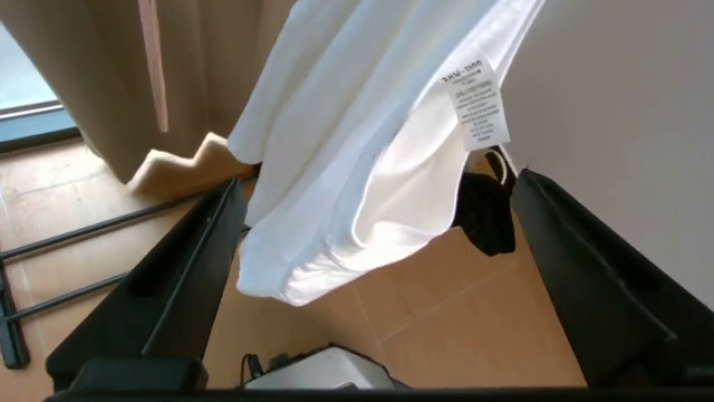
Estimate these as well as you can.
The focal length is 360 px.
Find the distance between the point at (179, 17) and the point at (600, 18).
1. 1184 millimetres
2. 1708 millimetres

1.

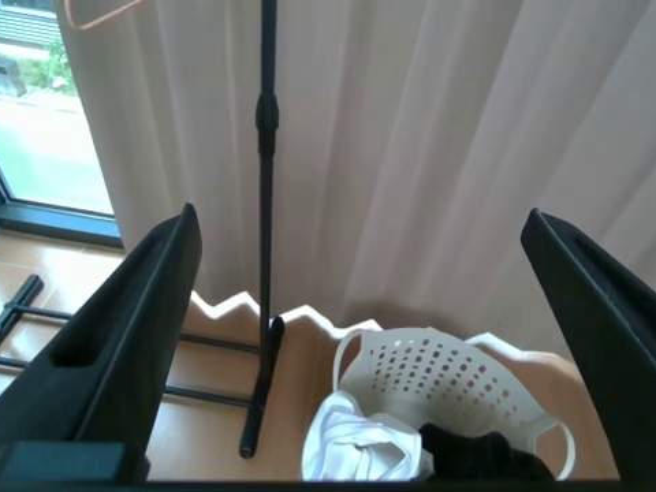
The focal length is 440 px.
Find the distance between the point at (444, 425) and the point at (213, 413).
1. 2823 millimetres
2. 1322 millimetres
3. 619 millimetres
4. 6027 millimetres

3.

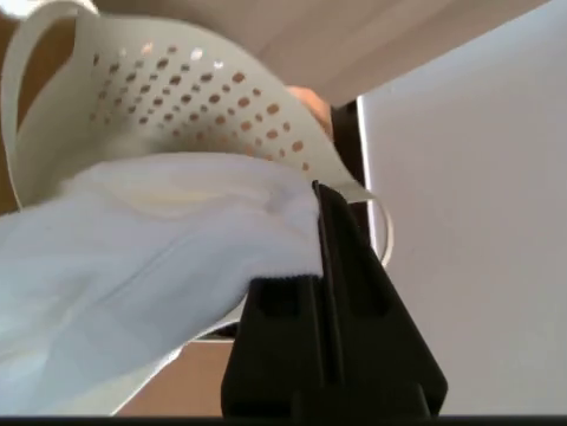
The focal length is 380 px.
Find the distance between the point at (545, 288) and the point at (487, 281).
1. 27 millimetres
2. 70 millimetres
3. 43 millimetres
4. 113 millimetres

4.

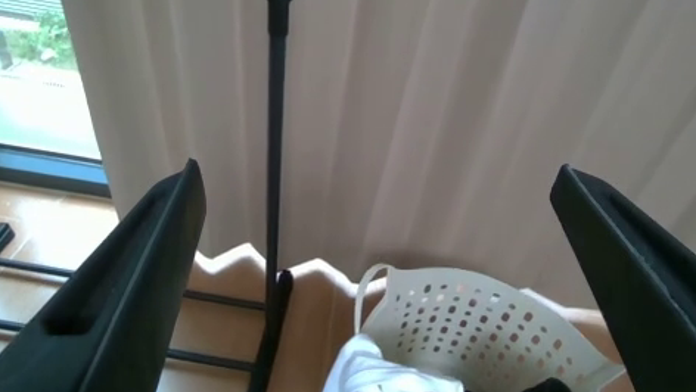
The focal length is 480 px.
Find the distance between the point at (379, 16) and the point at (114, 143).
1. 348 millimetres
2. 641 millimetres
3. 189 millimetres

2.

